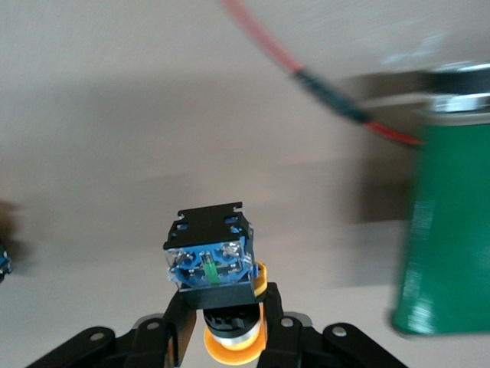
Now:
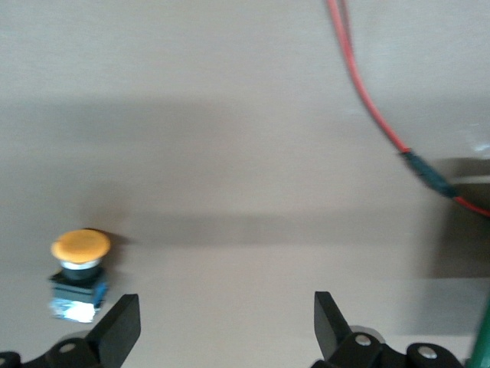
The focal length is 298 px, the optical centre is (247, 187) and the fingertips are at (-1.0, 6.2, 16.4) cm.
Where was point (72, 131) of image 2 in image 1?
out of view
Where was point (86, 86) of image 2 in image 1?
out of view
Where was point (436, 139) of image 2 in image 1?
[334, 53]
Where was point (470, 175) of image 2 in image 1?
[386, 94]
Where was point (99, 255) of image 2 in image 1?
out of view
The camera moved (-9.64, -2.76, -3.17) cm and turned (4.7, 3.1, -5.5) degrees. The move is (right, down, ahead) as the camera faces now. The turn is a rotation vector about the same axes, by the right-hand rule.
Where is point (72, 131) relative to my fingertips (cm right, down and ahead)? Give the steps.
Match in image 1: out of view, so can't triangulate
Depth by eye ≈ 22.7 cm
Right of the camera ≈ -13.5 cm
Down from the camera ≈ -4.3 cm
From the fingertips = (right, down, depth) - fingertips = (-13.5, -4.3, 22.7) - (-1.0, 6.2, 16.4) = (-12.5, -10.5, 6.3) cm
Between the fingers? no
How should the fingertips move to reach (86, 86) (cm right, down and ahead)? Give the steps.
Match in image 1: out of view, so can't triangulate
Depth by eye ≈ 21.5 cm
Right of the camera = (x - centre x) × depth / focal length = (86 - 247) × 21.5 / 298 = -11.6 cm
Down from the camera = (y - centre y) × depth / focal length = (86 - 187) × 21.5 / 298 = -7.3 cm
From the fingertips = (right, down, depth) - fingertips = (-11.6, -7.3, 21.5) - (-1.0, 6.2, 16.4) = (-10.6, -13.5, 5.1) cm
Between the fingers? no
